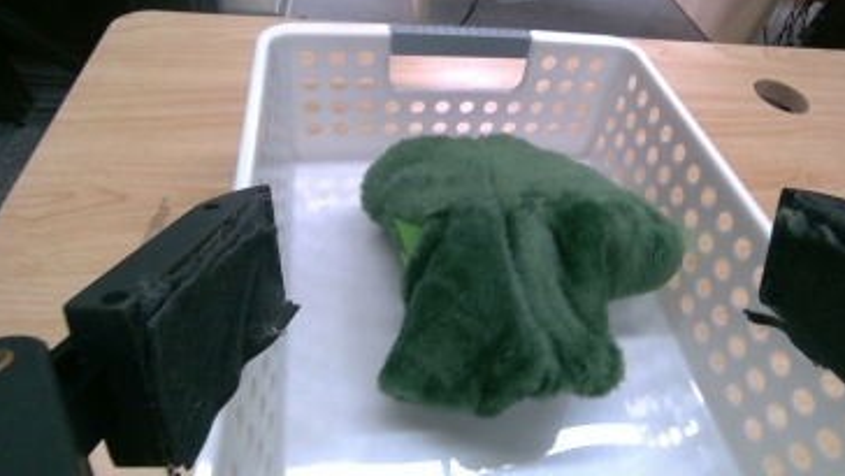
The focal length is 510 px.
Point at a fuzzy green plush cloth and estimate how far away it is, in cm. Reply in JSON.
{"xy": [528, 240], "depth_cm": 20.1}
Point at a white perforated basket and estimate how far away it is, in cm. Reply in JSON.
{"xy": [723, 407], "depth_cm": 22.7}
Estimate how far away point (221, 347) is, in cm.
7.2
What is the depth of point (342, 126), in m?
0.29
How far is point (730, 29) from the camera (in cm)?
184.3
